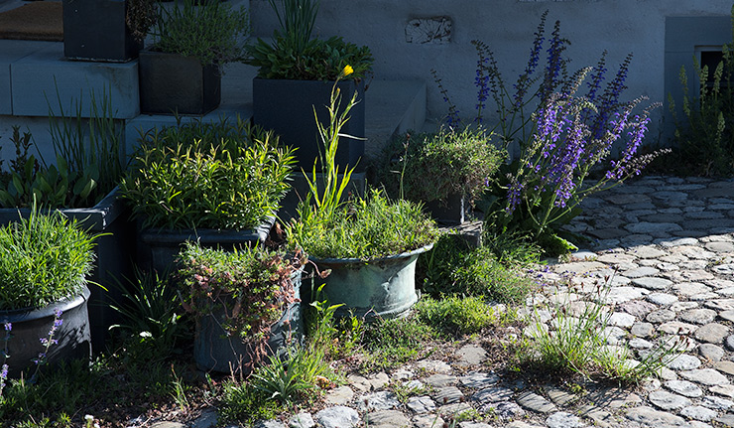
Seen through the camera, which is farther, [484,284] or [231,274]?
[484,284]

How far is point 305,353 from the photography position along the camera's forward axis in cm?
353

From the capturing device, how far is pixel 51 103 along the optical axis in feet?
15.5

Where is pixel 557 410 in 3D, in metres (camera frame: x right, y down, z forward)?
(0.79, 0.82, 3.33)

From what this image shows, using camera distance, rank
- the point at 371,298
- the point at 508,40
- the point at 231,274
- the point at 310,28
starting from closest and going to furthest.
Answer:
the point at 231,274 < the point at 371,298 < the point at 310,28 < the point at 508,40

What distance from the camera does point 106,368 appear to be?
3555 millimetres

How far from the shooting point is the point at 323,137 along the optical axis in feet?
15.4

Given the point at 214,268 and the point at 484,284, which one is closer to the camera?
the point at 214,268

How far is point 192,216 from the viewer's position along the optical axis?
12.6ft

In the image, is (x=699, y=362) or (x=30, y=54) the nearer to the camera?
(x=699, y=362)

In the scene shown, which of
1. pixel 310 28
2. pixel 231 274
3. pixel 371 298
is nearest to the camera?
pixel 231 274

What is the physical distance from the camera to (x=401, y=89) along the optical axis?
6.73 m

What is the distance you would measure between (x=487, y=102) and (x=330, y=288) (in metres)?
3.63

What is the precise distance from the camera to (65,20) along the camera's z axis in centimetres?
467

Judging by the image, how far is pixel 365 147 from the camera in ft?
17.1

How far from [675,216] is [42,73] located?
4.42m

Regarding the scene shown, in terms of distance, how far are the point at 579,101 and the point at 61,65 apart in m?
3.28

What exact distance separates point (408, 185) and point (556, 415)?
1802mm

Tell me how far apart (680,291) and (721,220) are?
1462 millimetres

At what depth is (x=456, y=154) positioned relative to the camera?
15.1 ft

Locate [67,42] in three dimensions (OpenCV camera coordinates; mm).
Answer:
(-1754, -1006, 4703)

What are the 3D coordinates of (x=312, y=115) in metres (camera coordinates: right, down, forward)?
(-0.31, -0.56, 4.59)

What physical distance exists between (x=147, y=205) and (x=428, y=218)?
1620 millimetres
